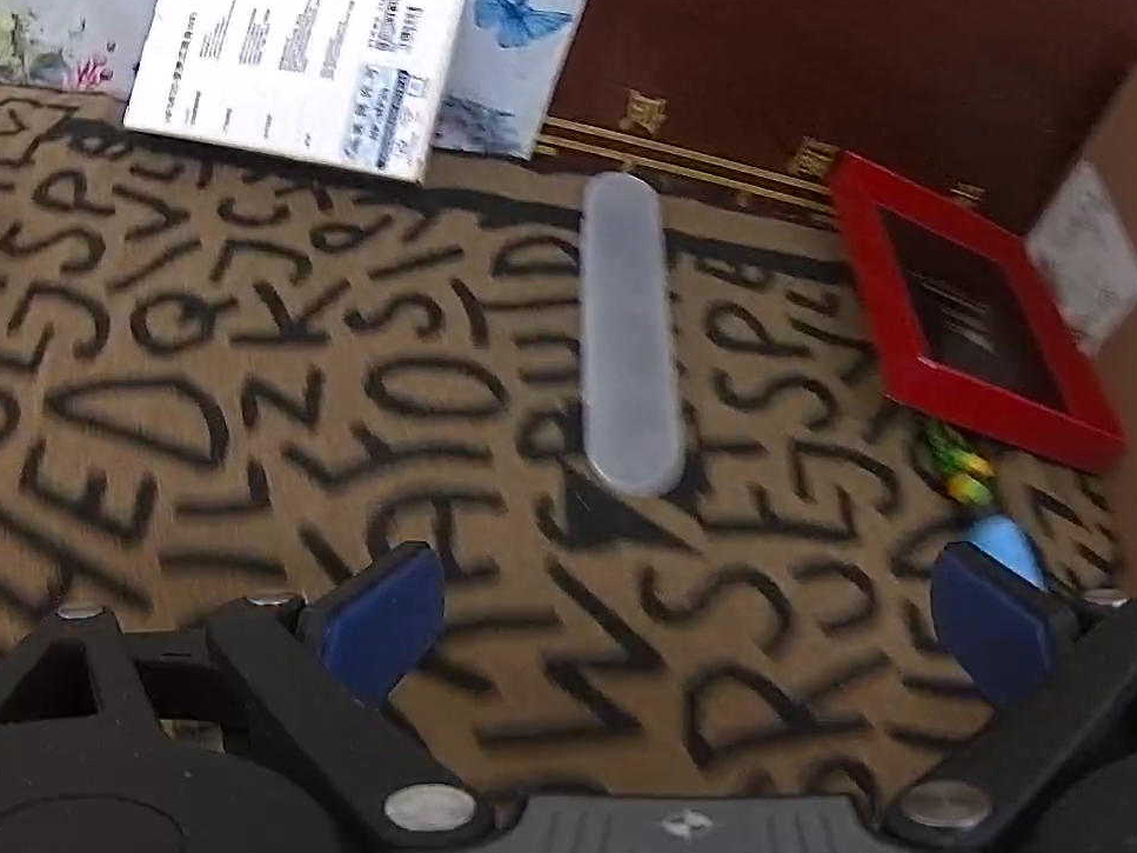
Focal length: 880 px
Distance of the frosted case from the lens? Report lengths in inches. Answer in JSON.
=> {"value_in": 10.9}
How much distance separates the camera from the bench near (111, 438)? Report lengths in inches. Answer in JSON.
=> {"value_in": 7.8}
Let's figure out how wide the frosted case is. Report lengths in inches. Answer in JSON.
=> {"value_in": 1.2}
